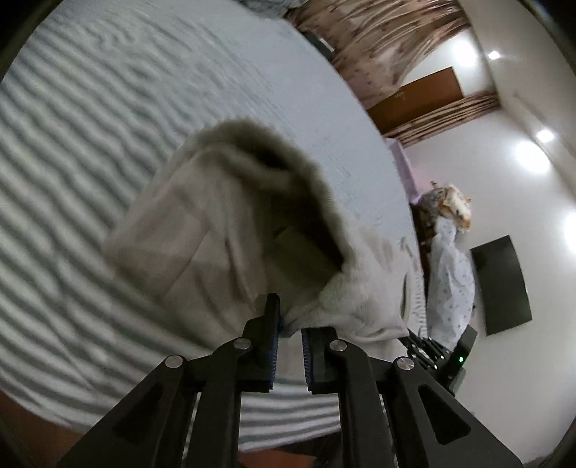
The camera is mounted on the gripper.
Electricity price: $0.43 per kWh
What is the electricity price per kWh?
$0.43 per kWh
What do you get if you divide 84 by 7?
Dividing 84 by 7 gives 12.
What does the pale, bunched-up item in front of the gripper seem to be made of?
Soft fabric
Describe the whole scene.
The wide-angle view looks across a bed with striped bedding, where a black gripper is at a crumpled pale cloth. Another black gripper reaches in from the right. Beyond the bed are curtains, white walls with bright lights, and a dark rectangular panel.
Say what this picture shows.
A black gripper is at a bunched-up piece of pale fabric lying on a striped bed, with a second black gripper off to the right.
From the camera, how far is the spot near (215, 223)? I need it in centimetres. Format: JSON
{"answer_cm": 14.6}
